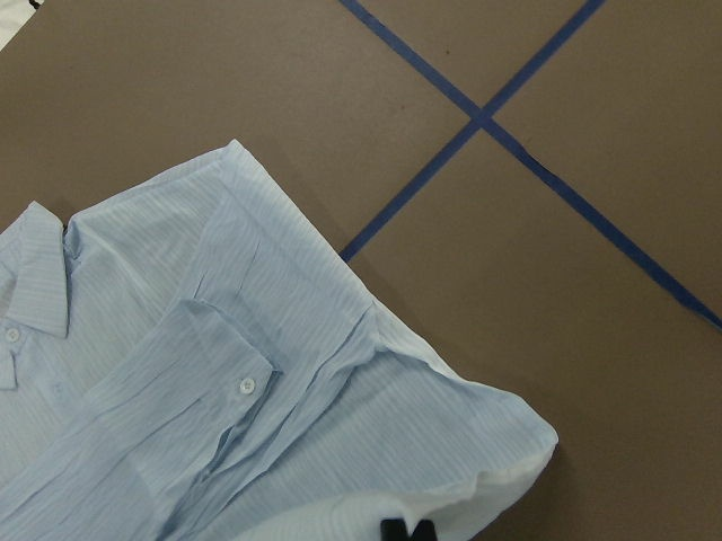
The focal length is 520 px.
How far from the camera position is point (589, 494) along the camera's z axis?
1.143ft

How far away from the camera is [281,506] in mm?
393

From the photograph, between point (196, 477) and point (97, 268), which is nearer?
point (196, 477)

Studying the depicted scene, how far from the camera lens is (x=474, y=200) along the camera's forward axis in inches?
15.46

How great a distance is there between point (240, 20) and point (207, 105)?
0.266 feet

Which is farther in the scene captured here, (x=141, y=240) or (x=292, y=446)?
(x=141, y=240)

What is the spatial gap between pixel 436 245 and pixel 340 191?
0.089 metres

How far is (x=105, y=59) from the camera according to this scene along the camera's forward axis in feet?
1.599

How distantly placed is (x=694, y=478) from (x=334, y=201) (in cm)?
31.5

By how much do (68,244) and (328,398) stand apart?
276 millimetres

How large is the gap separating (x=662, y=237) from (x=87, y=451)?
0.475 metres

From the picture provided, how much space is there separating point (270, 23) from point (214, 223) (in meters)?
0.182

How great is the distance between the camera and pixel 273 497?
1.297 feet

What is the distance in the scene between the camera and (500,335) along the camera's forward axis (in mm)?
376

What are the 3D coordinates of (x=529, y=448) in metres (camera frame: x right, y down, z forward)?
(0.115, 0.123, 0.357)

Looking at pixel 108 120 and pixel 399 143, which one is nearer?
pixel 399 143

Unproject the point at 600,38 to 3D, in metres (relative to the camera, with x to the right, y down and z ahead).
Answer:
(0.177, -0.171, 0.387)

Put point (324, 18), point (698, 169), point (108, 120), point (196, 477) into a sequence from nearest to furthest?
point (698, 169) < point (196, 477) < point (324, 18) < point (108, 120)

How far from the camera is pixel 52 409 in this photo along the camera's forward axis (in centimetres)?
44.7

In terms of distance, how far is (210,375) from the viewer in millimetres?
416

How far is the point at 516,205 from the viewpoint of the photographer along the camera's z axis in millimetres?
385

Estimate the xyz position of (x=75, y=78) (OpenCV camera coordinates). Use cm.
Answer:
(-27.2, -18.1, 49.2)

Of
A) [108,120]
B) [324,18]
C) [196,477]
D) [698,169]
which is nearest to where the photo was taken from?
[698,169]
